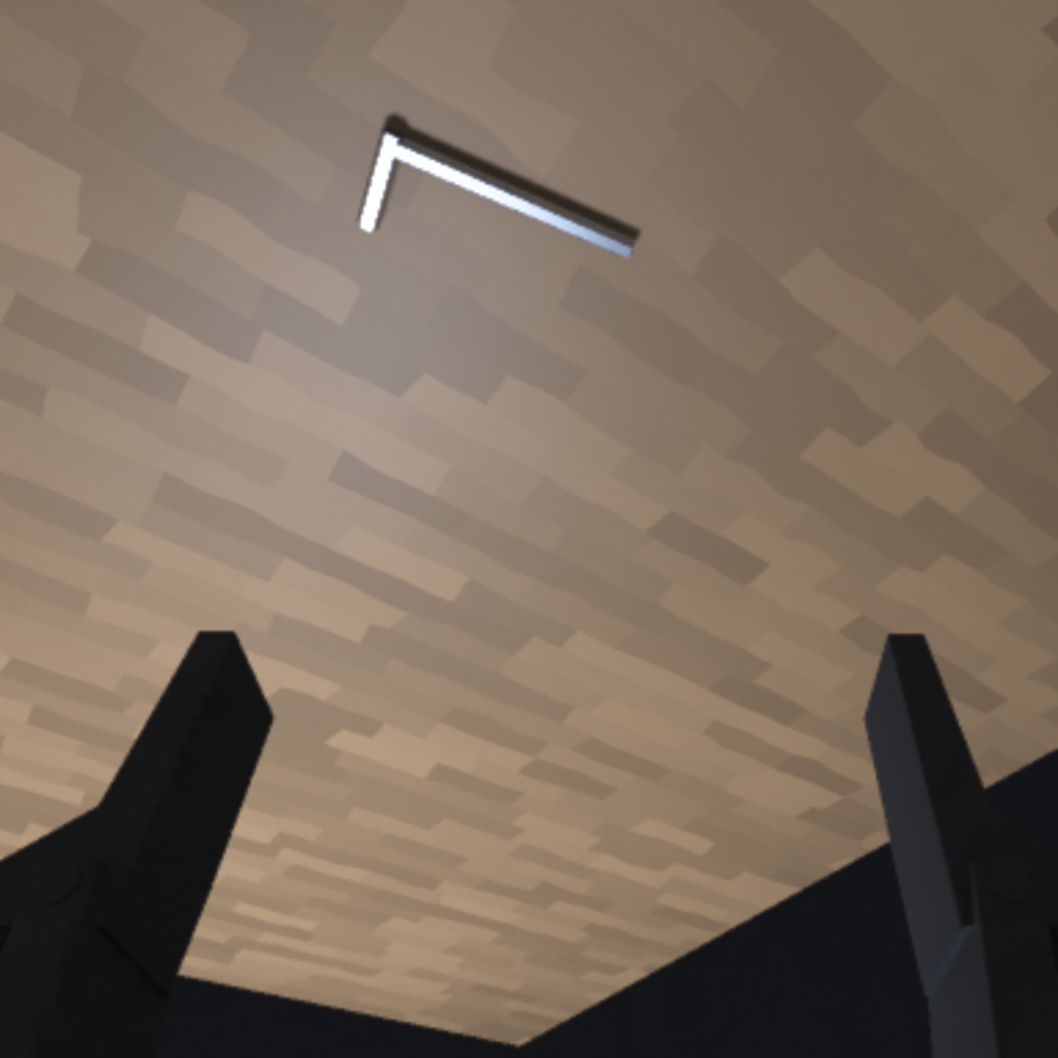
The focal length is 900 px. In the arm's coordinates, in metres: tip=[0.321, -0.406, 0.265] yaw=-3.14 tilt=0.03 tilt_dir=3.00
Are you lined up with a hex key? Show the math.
Hex key: pixel (475, 183)
Spot straight below the gripper: (591, 165)
Gap right in the picture ≈ -0.035 m
Gap up in the picture ≈ -0.003 m
Picture right, in the arm's axes = (cos(yaw), sin(yaw)) = (cos(-3.14), sin(-3.14)) = (-1.000, -0.002)
Picture up, in the arm's axes = (-sin(yaw), cos(yaw)) = (0.002, -1.000)
Move = gap right · picture right + gap up · picture up = -0.035 · (-1.000, -0.002) + (-0.003) · (0.002, -1.000) = (0.035, 0.003) m
New position = tip + move = (0.321, -0.406) + (0.035, 0.003) = (0.356, -0.403) m
Distance to move = √(0.035² + 0.003²) = 0.035 m
Lined up (within 0.02 m)? 0.035 ≥ 0.02, so no
